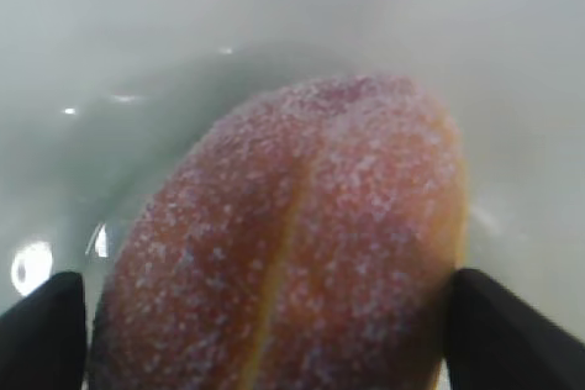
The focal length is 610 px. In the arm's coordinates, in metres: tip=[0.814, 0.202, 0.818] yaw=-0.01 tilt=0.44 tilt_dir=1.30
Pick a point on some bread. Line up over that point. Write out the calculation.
Bread: pixel (290, 249)
Spot straight below the gripper: (265, 313)
Gap right in the image ≈ 0.000 m
Gap up in the image ≈ 0.015 m
Image right, in the arm's axes = (cos(yaw), sin(yaw)) = (cos(-0.01), sin(-0.01)) = (1.000, -0.010)
Image up, in the arm's axes = (-sin(yaw), cos(yaw)) = (0.010, 1.000)
Move = gap right × image right + gap up × image up = 0.000 × (1.000, -0.010) + 0.015 × (0.010, 1.000) = (0.000, 0.015) m
New position = tip + move = (0.814, 0.202) + (0.000, 0.015) = (0.814, 0.217) m
Length of the move = √(0.000² + 0.015²) = 0.015 m
Already lined up (within 0.02 m)? 0.015 < 0.02, so yes
